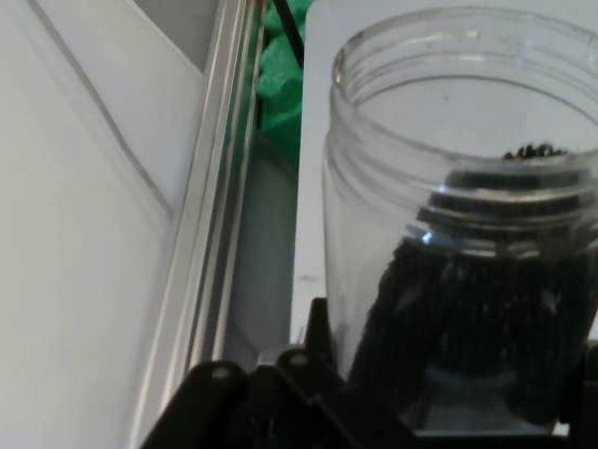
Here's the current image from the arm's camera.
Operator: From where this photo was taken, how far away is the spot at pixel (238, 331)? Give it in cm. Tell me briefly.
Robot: Looks like 82.7 centimetres.
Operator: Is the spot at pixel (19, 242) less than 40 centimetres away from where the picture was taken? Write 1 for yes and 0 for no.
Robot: 0
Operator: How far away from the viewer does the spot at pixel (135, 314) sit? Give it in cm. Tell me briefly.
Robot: 69.7 centimetres.
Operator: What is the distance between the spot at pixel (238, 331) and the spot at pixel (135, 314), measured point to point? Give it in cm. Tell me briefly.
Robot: Somewhere around 16.7 centimetres.
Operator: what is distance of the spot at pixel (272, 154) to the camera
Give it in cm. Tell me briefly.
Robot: Estimated at 105.1 centimetres.
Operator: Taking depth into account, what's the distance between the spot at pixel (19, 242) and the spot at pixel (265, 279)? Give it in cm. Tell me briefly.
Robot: Estimated: 38.9 centimetres.
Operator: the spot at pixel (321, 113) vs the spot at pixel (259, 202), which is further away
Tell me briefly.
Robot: The spot at pixel (259, 202).
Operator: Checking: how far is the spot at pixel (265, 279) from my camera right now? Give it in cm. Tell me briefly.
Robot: About 92.7 centimetres.
